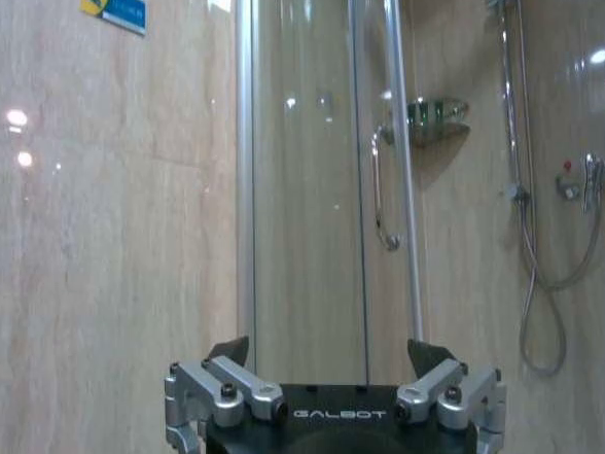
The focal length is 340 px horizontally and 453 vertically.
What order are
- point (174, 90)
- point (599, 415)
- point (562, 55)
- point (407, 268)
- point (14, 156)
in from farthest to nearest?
point (562, 55)
point (599, 415)
point (174, 90)
point (14, 156)
point (407, 268)

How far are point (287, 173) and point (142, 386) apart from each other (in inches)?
17.67

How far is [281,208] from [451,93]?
2.716 ft

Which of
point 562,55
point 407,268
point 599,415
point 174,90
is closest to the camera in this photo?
point 407,268

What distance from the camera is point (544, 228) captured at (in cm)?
100.7

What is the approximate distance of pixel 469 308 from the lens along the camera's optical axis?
114.9 cm

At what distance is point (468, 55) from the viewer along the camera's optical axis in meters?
1.22

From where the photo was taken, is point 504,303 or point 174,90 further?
point 504,303

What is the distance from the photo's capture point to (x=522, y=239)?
104.7 centimetres

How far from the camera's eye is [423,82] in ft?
4.44

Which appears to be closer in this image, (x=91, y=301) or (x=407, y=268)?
(x=407, y=268)

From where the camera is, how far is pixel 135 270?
66.2 centimetres

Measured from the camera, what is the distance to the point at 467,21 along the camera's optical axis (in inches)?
48.61

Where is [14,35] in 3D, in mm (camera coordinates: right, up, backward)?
(-488, 244, -593)

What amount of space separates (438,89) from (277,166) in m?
0.79

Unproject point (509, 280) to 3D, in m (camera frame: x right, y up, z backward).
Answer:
(0.673, -0.130, -1.067)

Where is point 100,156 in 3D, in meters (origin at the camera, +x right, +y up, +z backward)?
(-0.381, 0.099, -0.646)

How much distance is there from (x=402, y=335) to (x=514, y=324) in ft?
2.51

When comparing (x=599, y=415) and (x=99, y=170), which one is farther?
(x=599, y=415)

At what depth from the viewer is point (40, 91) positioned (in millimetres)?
604

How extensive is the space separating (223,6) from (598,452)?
52.08 inches

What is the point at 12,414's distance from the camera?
21.23 inches

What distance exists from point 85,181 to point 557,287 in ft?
4.02
